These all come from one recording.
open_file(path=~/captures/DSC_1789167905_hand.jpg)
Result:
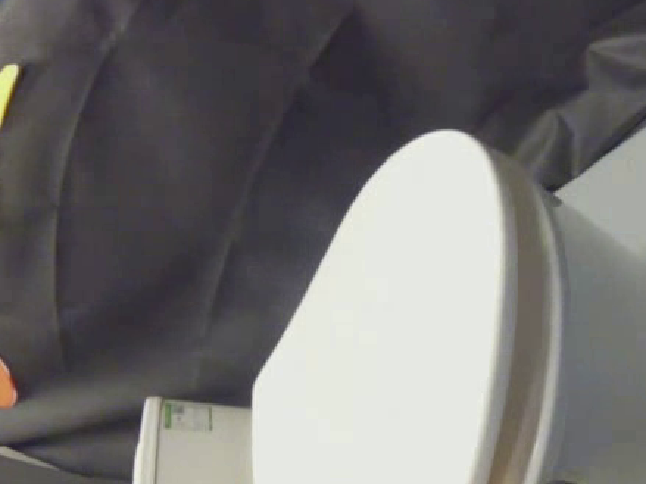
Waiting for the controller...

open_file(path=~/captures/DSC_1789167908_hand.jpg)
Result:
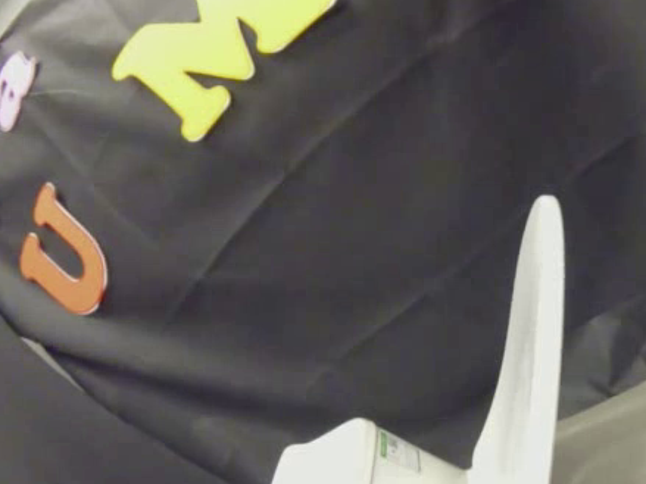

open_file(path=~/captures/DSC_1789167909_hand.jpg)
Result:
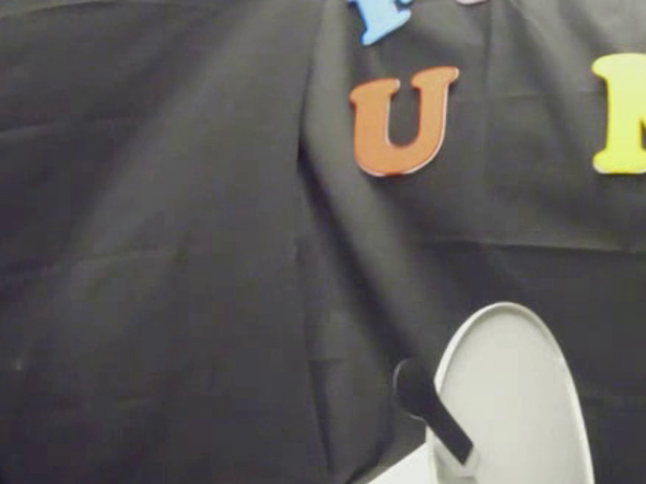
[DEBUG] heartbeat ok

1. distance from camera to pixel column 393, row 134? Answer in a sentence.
It's roughly 1256 mm from the lens.
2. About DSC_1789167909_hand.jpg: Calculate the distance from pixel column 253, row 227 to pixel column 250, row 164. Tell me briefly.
Somewhere around 194 mm.
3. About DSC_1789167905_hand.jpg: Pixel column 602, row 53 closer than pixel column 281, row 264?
Yes
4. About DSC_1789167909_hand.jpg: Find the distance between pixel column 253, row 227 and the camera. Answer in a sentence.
It's 1297 mm away.
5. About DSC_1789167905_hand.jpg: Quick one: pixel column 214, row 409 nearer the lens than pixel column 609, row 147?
Yes
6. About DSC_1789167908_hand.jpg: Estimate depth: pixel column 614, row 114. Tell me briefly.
728 mm, roughly.
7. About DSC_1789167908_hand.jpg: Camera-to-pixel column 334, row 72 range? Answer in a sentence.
Its depth is about 821 mm.
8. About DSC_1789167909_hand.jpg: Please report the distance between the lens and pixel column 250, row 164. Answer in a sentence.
It's about 1287 mm away.
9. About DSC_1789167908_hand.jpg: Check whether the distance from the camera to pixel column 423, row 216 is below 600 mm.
No
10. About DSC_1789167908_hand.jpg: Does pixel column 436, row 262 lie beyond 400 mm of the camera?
Yes
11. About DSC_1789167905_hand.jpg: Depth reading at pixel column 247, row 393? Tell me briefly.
Depth: 1239 mm.
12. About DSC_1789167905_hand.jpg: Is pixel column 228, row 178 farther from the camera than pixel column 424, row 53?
Yes
